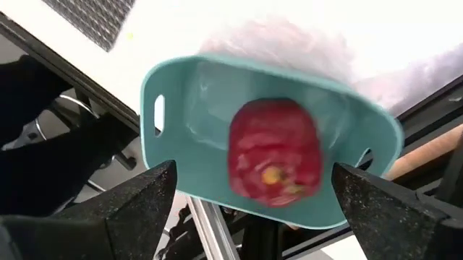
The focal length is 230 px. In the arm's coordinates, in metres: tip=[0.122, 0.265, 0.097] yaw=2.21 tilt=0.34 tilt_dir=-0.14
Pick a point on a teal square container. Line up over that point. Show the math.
Teal square container: pixel (195, 108)
Spot straight below the gripper: (276, 85)
Offset right in the picture ≈ -0.073 m
Offset up in the picture ≈ -0.031 m
Picture right, in the arm's axes = (cos(yaw), sin(yaw)) = (cos(2.21), sin(2.21)) = (-0.597, 0.803)
Picture up, in the arm's axes = (-sin(yaw), cos(yaw)) = (-0.803, -0.597)
Move = offset right * picture right + offset up * picture up = -0.073 * (-0.597, 0.803) + (-0.031) * (-0.803, -0.597) = (0.068, -0.040) m
New position = tip + move = (0.122, 0.265) + (0.068, -0.040) = (0.190, 0.225) m
Distance to move = sqrt(0.068^2 + (-0.040)^2) = 0.079 m
Already lined up (within 0.02 m)? 0.079 >= 0.02, so no
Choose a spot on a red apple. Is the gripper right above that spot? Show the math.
Red apple: pixel (275, 159)
Spot straight below the gripper: (276, 85)
Offset right in the picture ≈ 0.007 m
Offset up in the picture ≈ -0.025 m
Picture right, in the arm's axes = (cos(yaw), sin(yaw)) = (cos(2.21), sin(2.21)) = (-0.597, 0.803)
Picture up, in the arm's axes = (-sin(yaw), cos(yaw)) = (-0.803, -0.597)
Move = offset right * picture right + offset up * picture up = 0.007 * (-0.597, 0.803) + (-0.025) * (-0.803, -0.597) = (0.016, 0.021) m
New position = tip + move = (0.122, 0.265) + (0.016, 0.021) = (0.138, 0.286) m
Distance to move = sqrt(0.016^2 + 0.021^2) = 0.026 m
Lined up (within 0.02 m)? 0.026 >= 0.02, so no
